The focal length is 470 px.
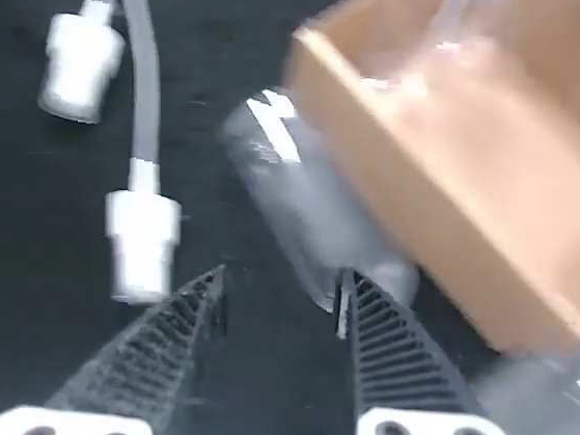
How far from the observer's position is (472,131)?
24.6cm

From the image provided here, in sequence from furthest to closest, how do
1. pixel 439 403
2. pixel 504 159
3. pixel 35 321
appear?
pixel 504 159
pixel 35 321
pixel 439 403

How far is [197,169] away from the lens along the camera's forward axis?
0.203 m

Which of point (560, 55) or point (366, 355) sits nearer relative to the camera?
point (366, 355)

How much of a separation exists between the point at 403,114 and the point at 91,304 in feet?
0.558

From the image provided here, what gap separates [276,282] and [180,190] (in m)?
0.057

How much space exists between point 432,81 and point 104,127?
16.6 cm

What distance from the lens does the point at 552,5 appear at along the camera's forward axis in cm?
25.1

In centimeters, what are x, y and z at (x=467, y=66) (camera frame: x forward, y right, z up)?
(25.7, 9.5, 8.1)

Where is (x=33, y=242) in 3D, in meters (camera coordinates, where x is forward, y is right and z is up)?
(0.183, -0.101, -0.010)

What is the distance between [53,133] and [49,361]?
3.66 inches

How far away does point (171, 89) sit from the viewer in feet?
0.694

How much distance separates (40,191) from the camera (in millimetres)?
190

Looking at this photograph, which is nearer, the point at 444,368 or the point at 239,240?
the point at 444,368

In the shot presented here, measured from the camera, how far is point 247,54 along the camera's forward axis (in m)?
0.222

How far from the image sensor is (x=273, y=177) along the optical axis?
0.656 feet

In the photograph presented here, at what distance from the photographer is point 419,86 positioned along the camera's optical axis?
248 millimetres

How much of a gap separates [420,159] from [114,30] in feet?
0.488

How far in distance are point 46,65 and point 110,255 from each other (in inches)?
3.58

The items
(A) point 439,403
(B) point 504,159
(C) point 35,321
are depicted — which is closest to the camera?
(A) point 439,403

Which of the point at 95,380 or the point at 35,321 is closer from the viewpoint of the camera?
the point at 95,380

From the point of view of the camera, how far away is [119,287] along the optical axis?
184 millimetres

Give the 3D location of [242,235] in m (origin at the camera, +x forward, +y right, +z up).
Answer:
(0.201, -0.020, -0.008)
